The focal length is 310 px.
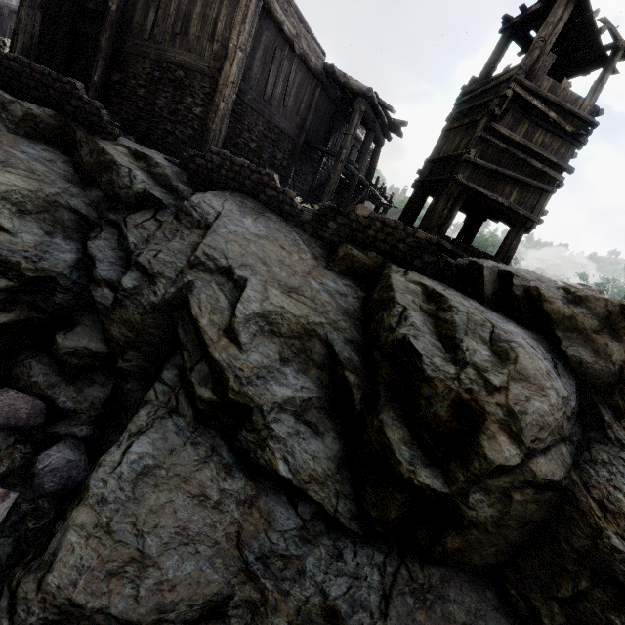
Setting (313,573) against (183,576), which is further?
(313,573)

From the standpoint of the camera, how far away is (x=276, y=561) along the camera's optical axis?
4.00 meters

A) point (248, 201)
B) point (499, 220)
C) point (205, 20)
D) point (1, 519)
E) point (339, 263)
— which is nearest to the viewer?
point (1, 519)

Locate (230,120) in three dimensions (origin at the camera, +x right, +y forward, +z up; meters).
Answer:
(-2.57, 9.84, 6.04)

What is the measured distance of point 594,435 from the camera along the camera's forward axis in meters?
4.26

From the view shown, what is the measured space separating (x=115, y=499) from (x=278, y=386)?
241cm

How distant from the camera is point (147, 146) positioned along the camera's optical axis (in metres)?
10.2

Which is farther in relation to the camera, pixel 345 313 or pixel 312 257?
pixel 312 257

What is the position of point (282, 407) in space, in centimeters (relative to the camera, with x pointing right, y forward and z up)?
(-45, 468, -143)

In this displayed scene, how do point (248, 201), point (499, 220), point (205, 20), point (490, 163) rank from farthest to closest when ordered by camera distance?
1. point (499, 220)
2. point (490, 163)
3. point (205, 20)
4. point (248, 201)

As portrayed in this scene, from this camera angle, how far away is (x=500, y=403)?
3721 millimetres

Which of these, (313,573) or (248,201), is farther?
(248,201)

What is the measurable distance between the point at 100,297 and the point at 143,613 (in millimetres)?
4758

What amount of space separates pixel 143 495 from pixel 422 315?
176 inches

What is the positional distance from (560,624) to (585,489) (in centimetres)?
165

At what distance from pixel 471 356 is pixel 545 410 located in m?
1.01

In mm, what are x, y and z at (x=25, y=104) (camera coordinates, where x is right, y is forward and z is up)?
(-5919, 6453, 4305)

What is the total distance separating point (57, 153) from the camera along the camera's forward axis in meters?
6.73

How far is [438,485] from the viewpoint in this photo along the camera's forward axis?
375 cm

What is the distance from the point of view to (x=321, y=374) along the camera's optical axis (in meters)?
5.21

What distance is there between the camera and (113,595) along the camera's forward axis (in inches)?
130

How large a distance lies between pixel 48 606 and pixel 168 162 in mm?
8041

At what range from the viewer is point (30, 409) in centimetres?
514
